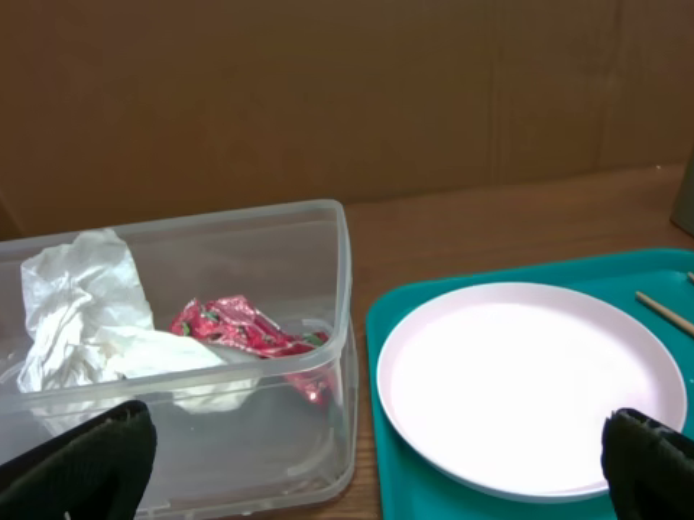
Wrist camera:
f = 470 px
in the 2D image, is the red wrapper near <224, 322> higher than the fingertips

yes

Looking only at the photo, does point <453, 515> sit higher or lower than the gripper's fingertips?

lower

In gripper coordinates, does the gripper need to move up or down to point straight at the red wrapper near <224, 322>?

down

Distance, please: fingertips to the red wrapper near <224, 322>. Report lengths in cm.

27.6 centimetres

